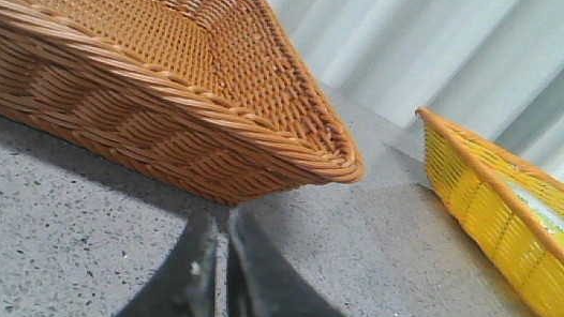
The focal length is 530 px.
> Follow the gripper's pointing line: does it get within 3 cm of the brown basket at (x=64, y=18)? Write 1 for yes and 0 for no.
0
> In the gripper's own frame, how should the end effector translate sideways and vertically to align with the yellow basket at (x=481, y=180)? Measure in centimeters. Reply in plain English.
Go 23.2 cm right and 13.5 cm down.
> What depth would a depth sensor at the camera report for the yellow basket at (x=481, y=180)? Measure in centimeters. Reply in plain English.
Its depth is about 46.5 cm.
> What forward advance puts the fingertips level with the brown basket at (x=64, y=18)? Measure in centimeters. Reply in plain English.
Estimated 10.7 cm.
